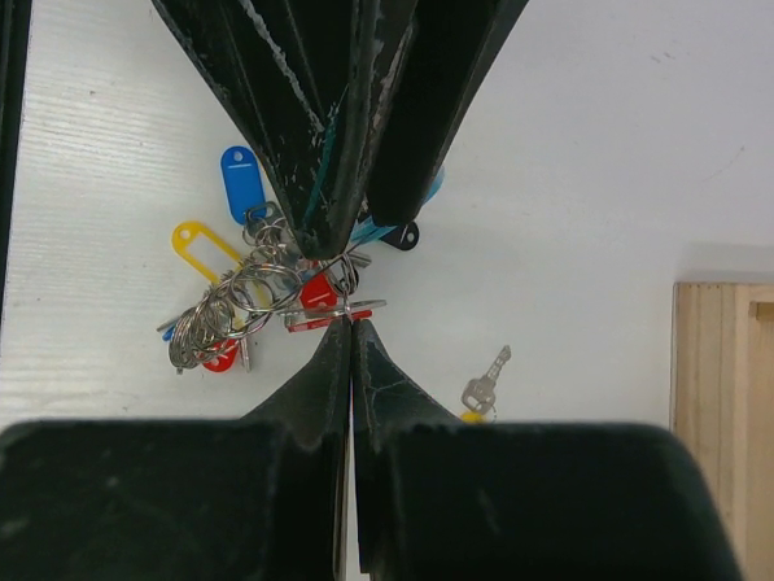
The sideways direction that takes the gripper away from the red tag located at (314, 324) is right.
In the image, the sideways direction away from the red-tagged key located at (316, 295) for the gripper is right.
